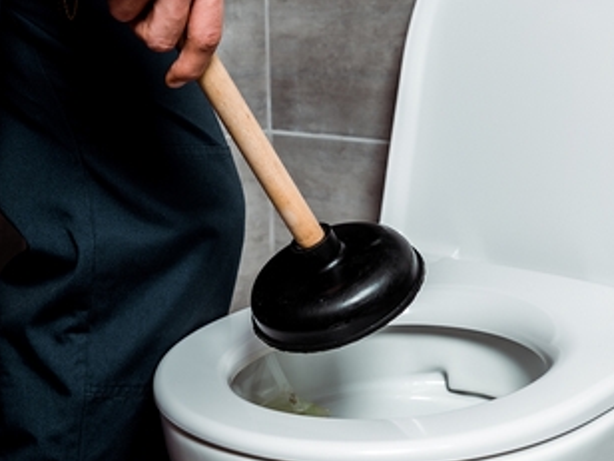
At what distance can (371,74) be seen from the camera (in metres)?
1.27

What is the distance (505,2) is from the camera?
1046 millimetres

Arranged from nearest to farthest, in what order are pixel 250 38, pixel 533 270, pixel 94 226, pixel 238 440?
pixel 238 440, pixel 94 226, pixel 533 270, pixel 250 38

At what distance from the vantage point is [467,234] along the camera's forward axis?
1088 mm

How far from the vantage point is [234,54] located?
52.3 inches

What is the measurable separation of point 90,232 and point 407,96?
0.41 metres

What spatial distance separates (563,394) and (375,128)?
60cm

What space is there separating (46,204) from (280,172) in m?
0.22

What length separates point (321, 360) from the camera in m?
1.00

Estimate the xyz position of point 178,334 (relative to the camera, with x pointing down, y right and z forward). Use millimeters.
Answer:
(91, -114, 935)

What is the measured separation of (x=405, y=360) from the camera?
101 centimetres

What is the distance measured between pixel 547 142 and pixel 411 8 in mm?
283

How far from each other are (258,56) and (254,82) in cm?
3

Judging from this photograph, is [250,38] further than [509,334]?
Yes

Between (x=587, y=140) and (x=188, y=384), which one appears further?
(x=587, y=140)

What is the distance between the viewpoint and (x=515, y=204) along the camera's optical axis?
105 centimetres

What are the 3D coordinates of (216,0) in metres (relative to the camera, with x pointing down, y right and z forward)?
(-0.15, -0.06, 0.70)

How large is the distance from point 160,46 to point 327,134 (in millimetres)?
637

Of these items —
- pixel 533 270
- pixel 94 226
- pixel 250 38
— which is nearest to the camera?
pixel 94 226

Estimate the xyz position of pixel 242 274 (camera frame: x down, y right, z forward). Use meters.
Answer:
(0.06, -0.09, 1.40)

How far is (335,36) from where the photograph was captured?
1.29m

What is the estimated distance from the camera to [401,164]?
44.1 inches

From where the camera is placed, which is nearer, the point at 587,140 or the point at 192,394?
the point at 192,394
